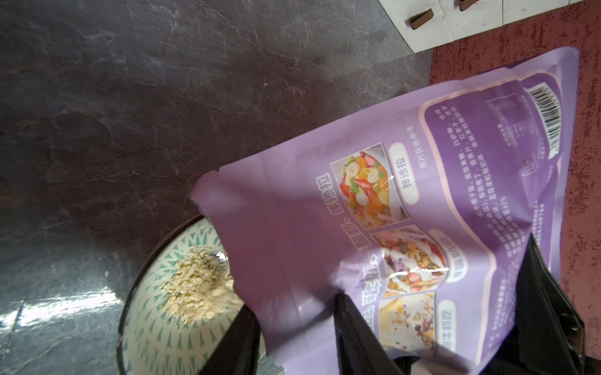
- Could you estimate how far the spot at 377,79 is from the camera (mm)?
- 383 mm
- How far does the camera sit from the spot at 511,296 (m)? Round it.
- 0.11 m
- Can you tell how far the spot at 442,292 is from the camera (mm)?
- 101 mm
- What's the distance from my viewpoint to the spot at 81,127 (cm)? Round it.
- 12 cm
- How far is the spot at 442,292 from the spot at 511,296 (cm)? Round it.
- 5 cm
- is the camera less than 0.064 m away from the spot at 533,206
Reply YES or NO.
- NO
